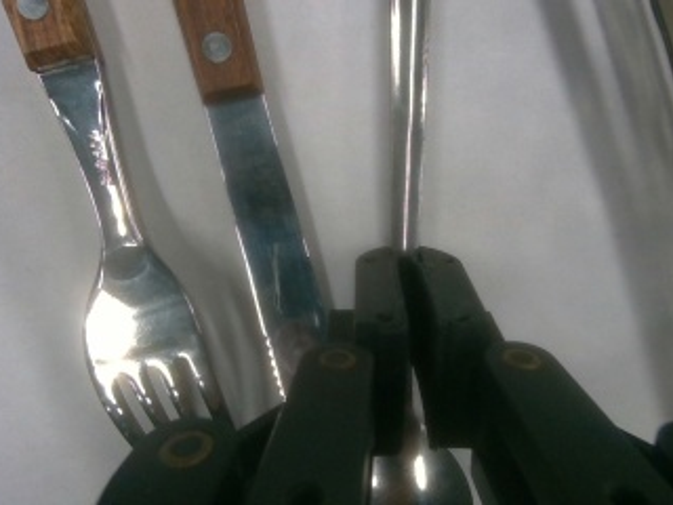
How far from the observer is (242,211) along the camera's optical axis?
0.103 m

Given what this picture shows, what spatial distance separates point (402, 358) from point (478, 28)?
7.6cm

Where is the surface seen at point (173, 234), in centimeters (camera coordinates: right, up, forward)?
(-3.8, 0.4, 10.9)

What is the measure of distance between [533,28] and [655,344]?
0.083 metres

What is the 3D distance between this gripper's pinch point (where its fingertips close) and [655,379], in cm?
7.1

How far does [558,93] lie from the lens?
0.103 m

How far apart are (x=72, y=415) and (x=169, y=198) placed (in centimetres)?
5.9

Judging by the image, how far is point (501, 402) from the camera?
62 millimetres

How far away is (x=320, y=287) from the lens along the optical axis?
0.361 ft

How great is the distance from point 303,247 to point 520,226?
52 millimetres

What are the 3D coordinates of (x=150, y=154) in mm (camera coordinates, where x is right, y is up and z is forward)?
(-42, 22, 106)

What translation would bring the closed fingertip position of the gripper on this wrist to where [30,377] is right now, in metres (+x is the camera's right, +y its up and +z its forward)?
(-0.089, -0.022, 0.002)

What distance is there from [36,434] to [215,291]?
5.8cm

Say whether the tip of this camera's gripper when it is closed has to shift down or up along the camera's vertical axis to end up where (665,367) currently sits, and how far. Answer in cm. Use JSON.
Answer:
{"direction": "down", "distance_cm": 2.1}

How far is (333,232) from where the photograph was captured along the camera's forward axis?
0.108 metres

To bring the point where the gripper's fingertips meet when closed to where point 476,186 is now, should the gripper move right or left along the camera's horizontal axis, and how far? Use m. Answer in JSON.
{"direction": "right", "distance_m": 0.018}

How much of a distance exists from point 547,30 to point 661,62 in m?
0.028

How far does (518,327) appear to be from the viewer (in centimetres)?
11.1

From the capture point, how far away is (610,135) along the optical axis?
0.104 meters

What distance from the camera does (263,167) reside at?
10.1 centimetres

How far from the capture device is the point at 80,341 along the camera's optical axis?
0.369 ft

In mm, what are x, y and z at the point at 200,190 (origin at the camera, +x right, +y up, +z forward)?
(-31, 14, 107)
